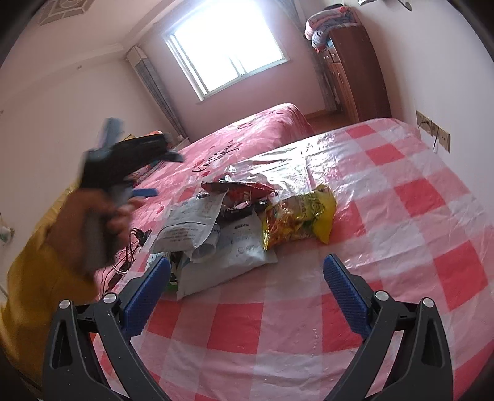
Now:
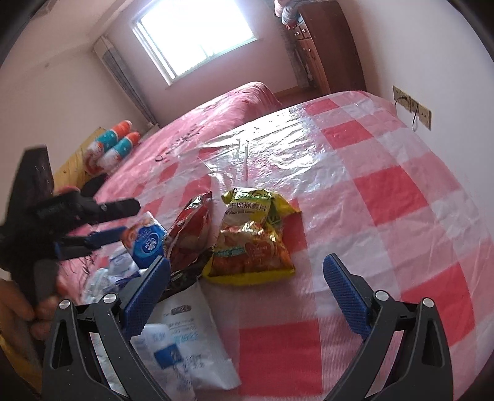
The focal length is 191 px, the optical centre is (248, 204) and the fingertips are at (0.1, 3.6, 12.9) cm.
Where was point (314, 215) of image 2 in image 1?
[368, 211]
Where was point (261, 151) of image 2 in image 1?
[317, 165]
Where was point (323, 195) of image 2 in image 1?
[373, 198]
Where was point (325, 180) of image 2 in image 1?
[373, 188]
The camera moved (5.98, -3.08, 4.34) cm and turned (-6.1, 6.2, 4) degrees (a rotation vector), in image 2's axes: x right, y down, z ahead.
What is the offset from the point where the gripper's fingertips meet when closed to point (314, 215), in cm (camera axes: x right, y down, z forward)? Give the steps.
In image 1: (368, 211)
Lens distortion: large, but it has little effect on this depth
Without the rotation = (368, 211) rotated by (6.1, -6.2, -4) degrees = (341, 184)
Disparity in y = 184 - 215 = -31 px
Pixels from centre = 184 - 204 = -20 px
Depth = (focal length * move down - pixels from centre * move ahead) / disparity = (191 * (-3.08) - (-20) * 4.34) / (-31) = (-588.28 - (-86.8)) / (-31) = -501.48 / (-31) = 16.2 cm
Right of the camera ≈ 5.8 cm
Down from the camera ≈ 1.0 cm
Offset = (right, down, depth) - fingertips = (5.8, 1.0, 16.2) - (0.1, 3.6, 12.9) = (5.7, -2.6, 3.3) cm
Is that point where the fingertips would close? no
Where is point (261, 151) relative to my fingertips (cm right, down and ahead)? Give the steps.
In image 1: (317, 165)
Lens distortion: too large to triangulate
Depth by eye ≈ 26.9 cm
Right of the camera ≈ 1.9 cm
Down from the camera ≈ -7.7 cm
Offset = (right, down, depth) - fingertips = (1.9, -7.7, 26.9) - (0.1, 3.6, 12.9) = (1.8, -11.3, 14.0) cm
Is that point where the fingertips would close? no
